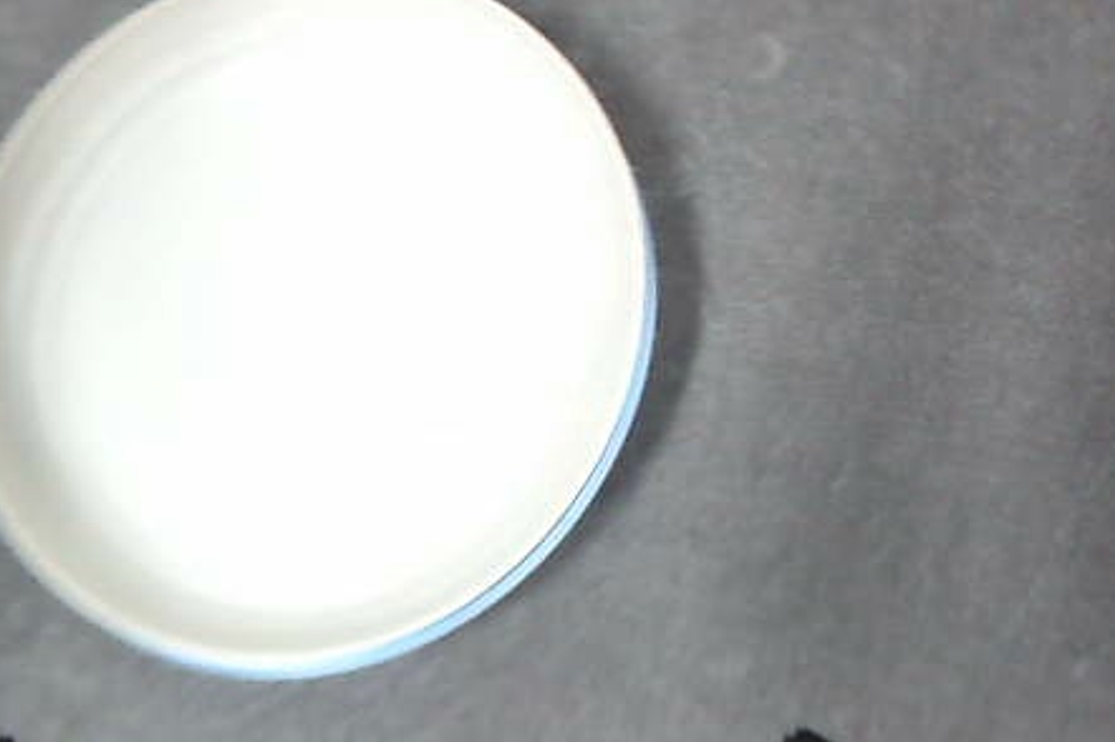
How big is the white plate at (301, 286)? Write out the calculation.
Physical size ≈ 20.7 cm
Edges: (39, 577), (560, 56)
Apparent size = sqrt((560 - 39)^2 + (577 - 56)^2) = 737 px
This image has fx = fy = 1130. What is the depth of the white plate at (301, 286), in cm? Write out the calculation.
Distance from the camera = focal length * physical size / apparent size = 1130 * 20.7 / 737 = 31.7 cm
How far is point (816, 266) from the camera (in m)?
0.313
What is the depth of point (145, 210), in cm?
36.6
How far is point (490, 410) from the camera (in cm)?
32.4
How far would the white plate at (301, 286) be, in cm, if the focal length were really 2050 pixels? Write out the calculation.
Distance from the camera = focal length * physical size / apparent size = 2050 * 20.7 / 737 = 57.6 cm
